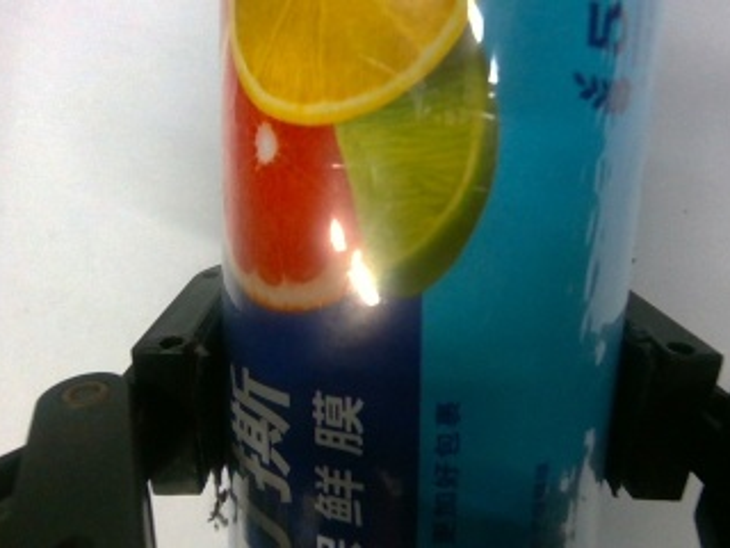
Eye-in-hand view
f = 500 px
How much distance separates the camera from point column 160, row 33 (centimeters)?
Approx. 12.4 centimeters
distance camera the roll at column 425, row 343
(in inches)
Approx. 2.1 inches
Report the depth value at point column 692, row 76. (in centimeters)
Approx. 10.8 centimeters
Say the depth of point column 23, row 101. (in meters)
Approx. 0.132 meters
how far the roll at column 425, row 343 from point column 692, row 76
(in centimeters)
Approx. 9.8 centimeters
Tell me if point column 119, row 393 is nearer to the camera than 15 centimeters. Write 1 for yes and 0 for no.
1
